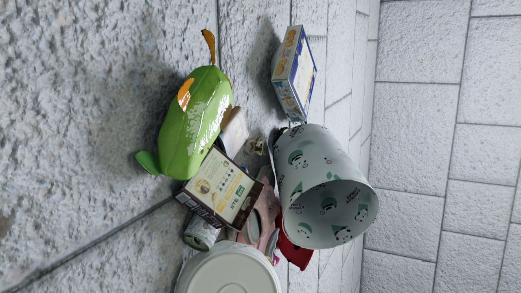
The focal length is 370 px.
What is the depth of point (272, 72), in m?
1.03
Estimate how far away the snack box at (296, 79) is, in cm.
97.4
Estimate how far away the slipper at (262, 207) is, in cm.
88.9
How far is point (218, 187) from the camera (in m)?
0.65
